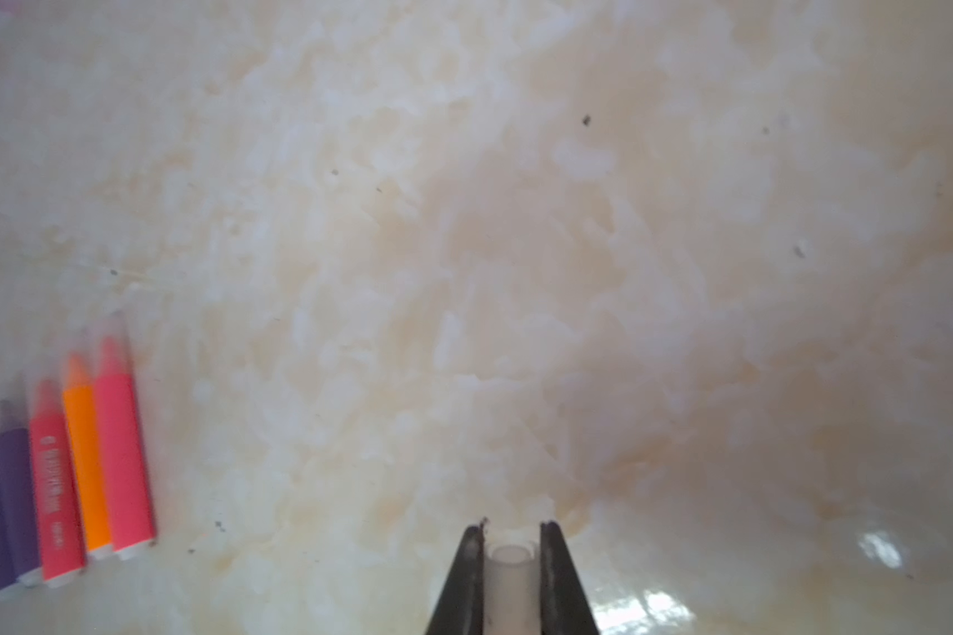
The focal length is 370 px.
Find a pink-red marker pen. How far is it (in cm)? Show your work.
Position in the image: (113, 384)
Endpoints: (102, 321), (136, 553)
Apparent span = sqrt((136 - 102)^2 + (553 - 321)^2) = 234 px
Physical span ≈ 14.1 cm
Depth = focal length * physical span / apparent span = 370 * 14.1 / 234 = 22.3 cm
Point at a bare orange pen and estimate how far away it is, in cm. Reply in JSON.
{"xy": [80, 406], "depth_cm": 22.7}
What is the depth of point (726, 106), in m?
0.132
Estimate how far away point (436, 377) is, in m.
0.160
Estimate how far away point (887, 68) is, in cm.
11.7
